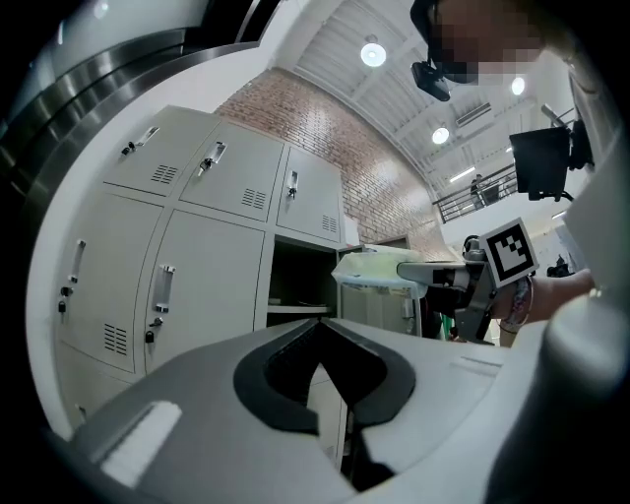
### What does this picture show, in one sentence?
A wide-angle view from a gripper in front of grey metal lockers, with another gripper at the right holding a pale yellow-green and light blue packet-like item.

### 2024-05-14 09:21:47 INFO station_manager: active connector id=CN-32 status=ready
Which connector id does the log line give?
CN-32

### What's the depth to the packet at pixel <370, 268>, in mm? Leave out the unit.
242

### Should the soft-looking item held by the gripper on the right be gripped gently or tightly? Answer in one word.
Gently

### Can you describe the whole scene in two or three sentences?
A fisheye camera looks over a dark-tipped gripper towards a bank of grey metal lockers, one of which is open. Behind them are a brick wall and a high white ceiling with round lights. On the right, a person's arm is next to a second gripper that carries a black-and-white square marker.

